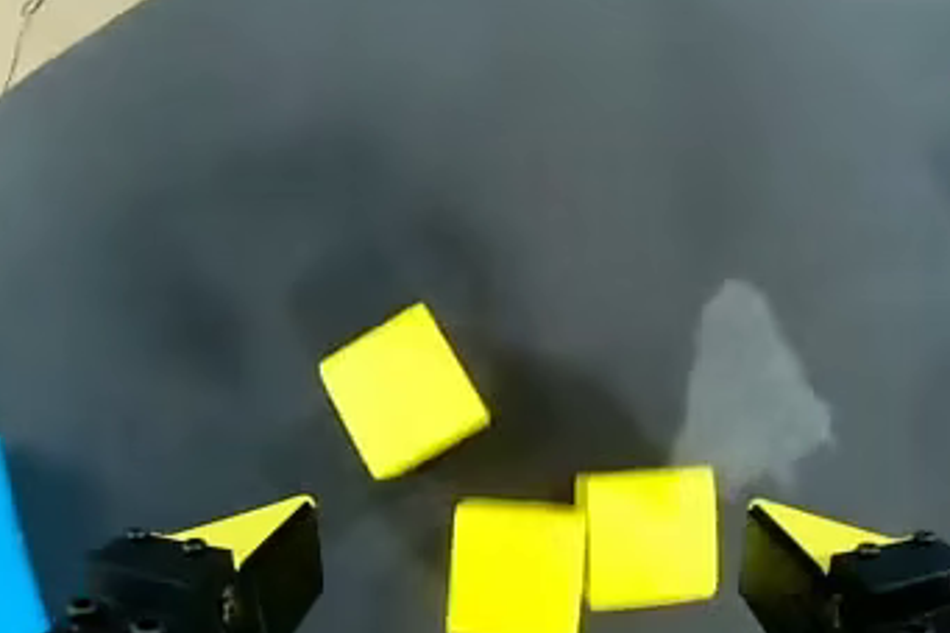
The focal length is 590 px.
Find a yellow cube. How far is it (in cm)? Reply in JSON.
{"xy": [405, 400], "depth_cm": 13.4}
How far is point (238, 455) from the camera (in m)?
0.155
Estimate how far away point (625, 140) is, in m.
0.188
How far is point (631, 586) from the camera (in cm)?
12.3
